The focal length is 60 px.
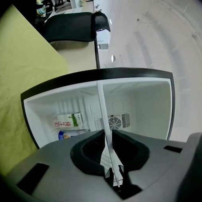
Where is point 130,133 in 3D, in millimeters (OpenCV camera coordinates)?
(43, 51, 77)

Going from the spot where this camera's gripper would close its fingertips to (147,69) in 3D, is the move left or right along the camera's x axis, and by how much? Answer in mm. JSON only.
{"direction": "right", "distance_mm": 76}

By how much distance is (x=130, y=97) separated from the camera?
0.31 m

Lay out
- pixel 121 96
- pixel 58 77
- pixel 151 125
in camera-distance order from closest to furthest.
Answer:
pixel 58 77 → pixel 151 125 → pixel 121 96

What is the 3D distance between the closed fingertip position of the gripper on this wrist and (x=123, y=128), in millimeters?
265

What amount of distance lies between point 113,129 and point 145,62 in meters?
3.53

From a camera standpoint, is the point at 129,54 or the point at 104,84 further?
the point at 129,54

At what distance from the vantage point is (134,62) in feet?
8.56

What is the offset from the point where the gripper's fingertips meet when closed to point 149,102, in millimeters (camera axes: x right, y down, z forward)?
(170, -48, 84)

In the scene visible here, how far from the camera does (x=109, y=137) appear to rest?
9.0 centimetres

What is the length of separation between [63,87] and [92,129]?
288mm

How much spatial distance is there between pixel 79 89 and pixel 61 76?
4.5cm

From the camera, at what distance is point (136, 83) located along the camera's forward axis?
12.6 centimetres

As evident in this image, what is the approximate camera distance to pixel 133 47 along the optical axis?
7.720ft

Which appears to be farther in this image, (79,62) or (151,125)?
(79,62)

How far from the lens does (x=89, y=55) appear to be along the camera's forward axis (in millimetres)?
461

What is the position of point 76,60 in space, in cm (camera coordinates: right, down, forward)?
(-23.0, -35.4, 45.7)

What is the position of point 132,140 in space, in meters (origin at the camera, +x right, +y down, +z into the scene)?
(0.037, 0.048, 0.057)

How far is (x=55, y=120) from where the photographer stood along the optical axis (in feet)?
0.66

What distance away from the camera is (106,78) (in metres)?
0.10

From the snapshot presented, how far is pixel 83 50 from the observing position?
0.46 meters

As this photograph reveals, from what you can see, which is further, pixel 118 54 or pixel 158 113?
pixel 118 54

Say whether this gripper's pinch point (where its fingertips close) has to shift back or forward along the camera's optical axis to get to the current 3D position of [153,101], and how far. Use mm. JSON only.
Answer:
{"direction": "forward", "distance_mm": 63}

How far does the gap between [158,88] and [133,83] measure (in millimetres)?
115

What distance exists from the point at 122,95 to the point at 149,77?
8.39 inches

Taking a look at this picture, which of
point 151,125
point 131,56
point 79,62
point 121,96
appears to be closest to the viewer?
point 151,125

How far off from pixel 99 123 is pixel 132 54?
3.99 metres
